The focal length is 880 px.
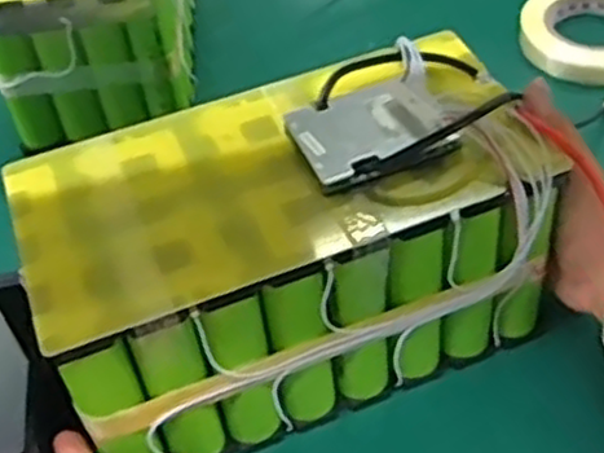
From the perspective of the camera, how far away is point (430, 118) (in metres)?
0.459

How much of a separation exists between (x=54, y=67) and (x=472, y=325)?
0.357 m

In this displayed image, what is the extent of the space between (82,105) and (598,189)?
0.400m

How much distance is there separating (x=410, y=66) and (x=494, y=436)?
21.6cm

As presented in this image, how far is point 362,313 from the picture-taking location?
1.540 feet

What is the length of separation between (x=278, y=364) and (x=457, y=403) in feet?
0.406

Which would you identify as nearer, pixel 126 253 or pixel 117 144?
pixel 126 253

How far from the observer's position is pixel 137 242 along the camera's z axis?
0.438m

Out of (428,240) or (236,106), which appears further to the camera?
(236,106)

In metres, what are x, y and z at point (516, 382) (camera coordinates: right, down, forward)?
(0.128, 0.093, 0.526)

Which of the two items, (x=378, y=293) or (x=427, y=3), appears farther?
(x=427, y=3)

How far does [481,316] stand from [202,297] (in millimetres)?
192

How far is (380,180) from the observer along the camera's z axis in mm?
457

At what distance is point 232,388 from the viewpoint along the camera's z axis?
0.461 meters

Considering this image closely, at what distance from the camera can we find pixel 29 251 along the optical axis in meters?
0.443

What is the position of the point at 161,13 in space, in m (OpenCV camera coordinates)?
(-0.100, -0.152, 0.629)

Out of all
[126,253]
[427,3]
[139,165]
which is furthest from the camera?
[427,3]

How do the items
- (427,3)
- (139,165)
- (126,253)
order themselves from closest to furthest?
(126,253) → (139,165) → (427,3)

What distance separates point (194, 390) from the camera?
461 mm

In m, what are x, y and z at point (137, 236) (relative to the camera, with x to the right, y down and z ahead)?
(-0.081, 0.005, 0.442)

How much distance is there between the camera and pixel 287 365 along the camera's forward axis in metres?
0.468

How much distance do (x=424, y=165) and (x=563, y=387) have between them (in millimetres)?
165

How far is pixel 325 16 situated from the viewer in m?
0.853
